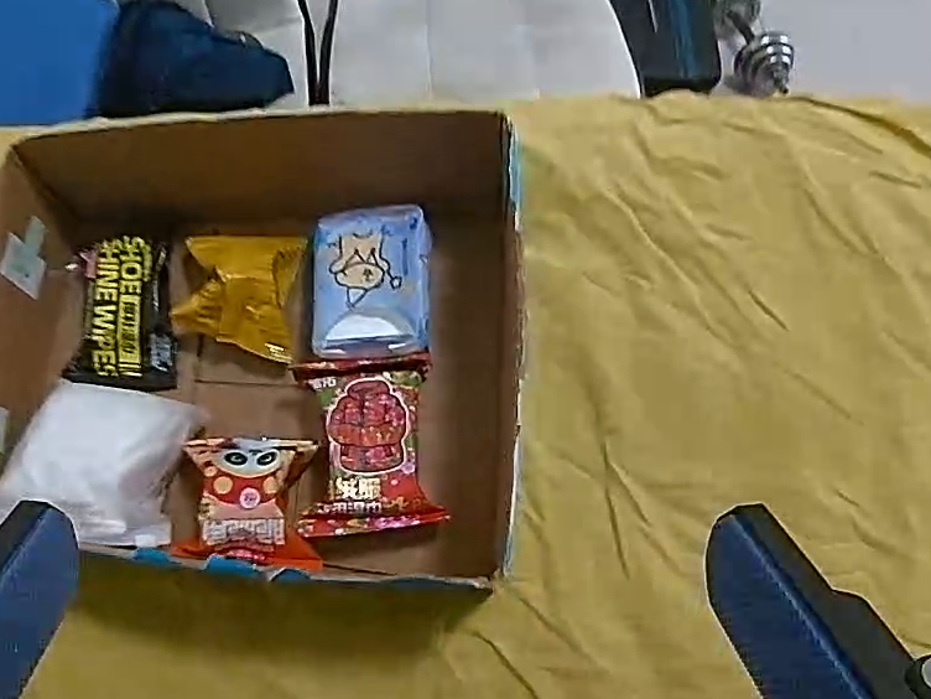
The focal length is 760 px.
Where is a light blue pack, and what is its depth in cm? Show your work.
Location: (372, 281)
Opposite edges: (310, 283), (428, 283)
Size in pixels = 428 - 310 = 118 px
Actual size ≈ 7.0 cm
Distance = focal length * actual size / size in pixels = 760 * 7.0 / 118 = 45.1 cm
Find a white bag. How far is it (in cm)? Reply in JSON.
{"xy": [99, 461], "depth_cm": 38.9}
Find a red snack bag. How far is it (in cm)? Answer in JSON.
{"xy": [372, 449], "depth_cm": 40.4}
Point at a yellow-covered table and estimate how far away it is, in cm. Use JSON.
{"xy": [768, 343], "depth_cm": 43.5}
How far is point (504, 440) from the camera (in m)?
0.37
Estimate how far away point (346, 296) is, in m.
0.44
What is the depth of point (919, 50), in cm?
138.4
